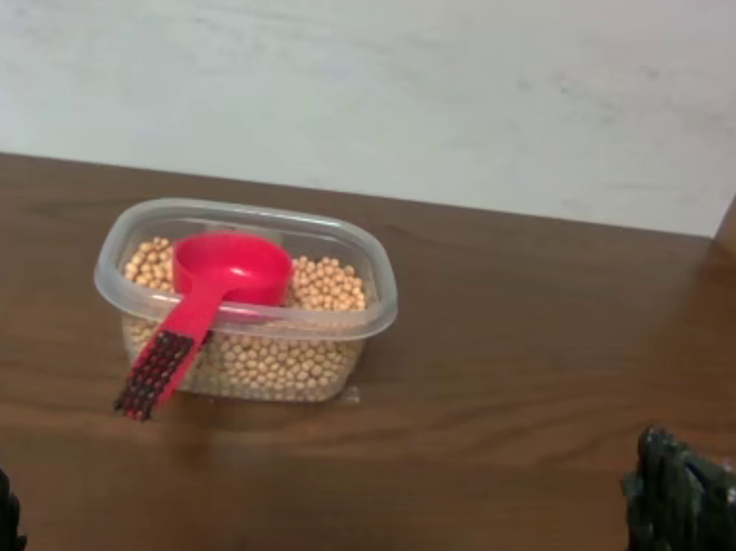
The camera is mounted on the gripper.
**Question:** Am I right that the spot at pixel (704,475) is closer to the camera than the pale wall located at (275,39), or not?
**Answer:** Yes.

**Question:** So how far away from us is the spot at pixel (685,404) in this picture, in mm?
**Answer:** It's 430 millimetres away.

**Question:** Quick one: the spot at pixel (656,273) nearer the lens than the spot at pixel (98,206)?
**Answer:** No.

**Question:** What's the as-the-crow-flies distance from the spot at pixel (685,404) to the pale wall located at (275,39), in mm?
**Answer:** 433 millimetres or so.

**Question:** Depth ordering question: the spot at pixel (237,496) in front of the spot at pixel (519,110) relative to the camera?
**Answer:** Yes.

